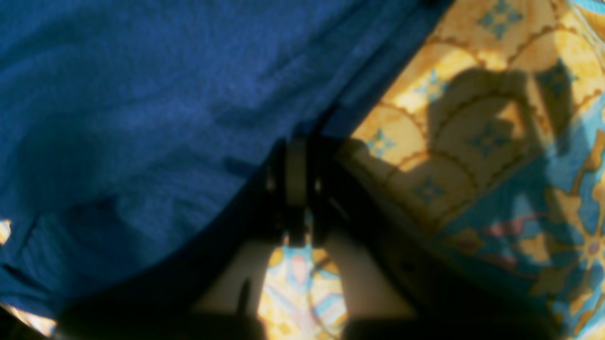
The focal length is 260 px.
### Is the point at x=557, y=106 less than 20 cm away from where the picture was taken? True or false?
True.

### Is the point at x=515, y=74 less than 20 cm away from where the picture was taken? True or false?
True.

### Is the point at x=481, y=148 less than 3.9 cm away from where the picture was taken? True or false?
False.

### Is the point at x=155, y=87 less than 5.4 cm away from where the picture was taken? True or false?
False.

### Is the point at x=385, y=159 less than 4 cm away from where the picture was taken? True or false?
False.

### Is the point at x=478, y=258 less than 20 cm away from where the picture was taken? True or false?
True.

